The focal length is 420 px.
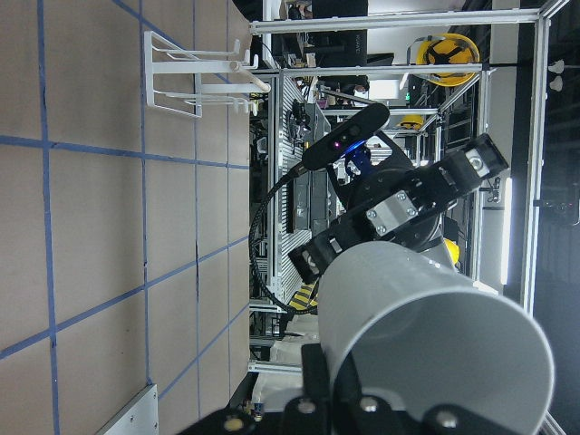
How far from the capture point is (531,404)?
0.154 metres

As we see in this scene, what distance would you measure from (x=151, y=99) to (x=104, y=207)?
238 mm

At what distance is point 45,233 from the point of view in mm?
529

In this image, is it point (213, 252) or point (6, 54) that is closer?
point (6, 54)

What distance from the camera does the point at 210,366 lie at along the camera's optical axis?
112.4 cm

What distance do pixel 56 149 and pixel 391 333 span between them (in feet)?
1.652

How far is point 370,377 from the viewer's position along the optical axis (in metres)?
0.205

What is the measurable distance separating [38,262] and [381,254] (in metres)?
0.485

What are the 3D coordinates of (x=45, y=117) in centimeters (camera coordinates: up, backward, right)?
(12.7, -52.3, -30.8)

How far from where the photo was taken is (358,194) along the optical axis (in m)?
0.321

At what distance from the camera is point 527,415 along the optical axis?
0.154 meters

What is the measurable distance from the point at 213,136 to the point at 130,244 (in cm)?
46.2

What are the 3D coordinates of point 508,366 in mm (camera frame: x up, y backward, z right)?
(-58, -166, 85)

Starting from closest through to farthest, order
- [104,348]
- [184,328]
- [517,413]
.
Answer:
[517,413], [104,348], [184,328]

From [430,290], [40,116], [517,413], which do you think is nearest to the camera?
[430,290]

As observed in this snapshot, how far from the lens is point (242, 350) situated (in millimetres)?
1427

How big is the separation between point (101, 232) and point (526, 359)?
0.615 m

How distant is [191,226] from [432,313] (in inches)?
32.43

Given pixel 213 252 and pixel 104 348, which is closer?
pixel 104 348

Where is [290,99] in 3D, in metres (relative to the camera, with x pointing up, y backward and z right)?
(0.610, -2.134, -0.011)

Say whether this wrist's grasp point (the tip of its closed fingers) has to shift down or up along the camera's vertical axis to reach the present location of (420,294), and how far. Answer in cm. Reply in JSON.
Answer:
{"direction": "up", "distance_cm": 3.3}

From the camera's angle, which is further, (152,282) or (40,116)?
(152,282)

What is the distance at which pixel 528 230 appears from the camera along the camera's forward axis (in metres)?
1.308

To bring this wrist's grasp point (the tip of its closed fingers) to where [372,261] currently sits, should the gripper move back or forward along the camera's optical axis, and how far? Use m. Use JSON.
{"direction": "forward", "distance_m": 0.020}

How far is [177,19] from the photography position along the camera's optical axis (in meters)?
0.871

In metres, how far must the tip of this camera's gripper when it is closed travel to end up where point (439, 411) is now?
0.060

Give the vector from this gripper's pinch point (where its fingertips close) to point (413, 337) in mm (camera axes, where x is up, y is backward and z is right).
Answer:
(-4, -56, 50)
